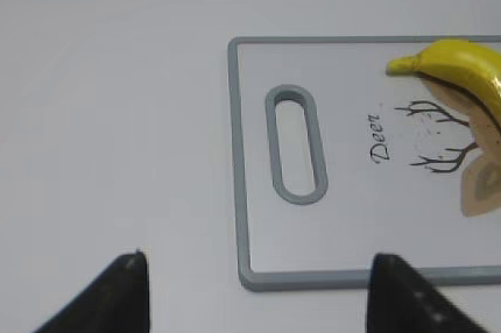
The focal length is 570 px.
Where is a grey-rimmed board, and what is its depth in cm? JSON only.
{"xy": [318, 242], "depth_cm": 38.9}
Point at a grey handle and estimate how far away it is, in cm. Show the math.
Pixel: (287, 92)
Endpoints: (270, 148), (320, 141)
Size in pixels = sqrt((320 - 270)**2 + (148 - 141)**2) = 50 px
Physical size ~ 4.0 cm
Distance = focal length * physical size / size in pixels = 570 * 4.0 / 50 = 45.6 cm
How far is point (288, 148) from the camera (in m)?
0.440
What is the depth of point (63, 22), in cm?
51.8
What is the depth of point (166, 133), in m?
0.445
